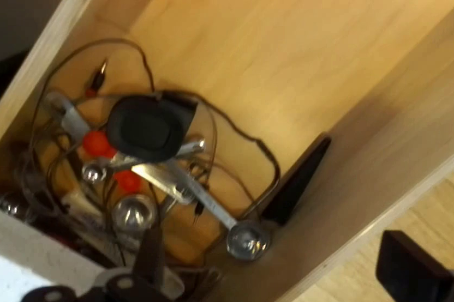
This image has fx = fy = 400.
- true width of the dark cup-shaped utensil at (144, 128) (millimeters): 60
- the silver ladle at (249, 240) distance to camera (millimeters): 373
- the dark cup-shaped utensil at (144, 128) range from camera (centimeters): 30.7
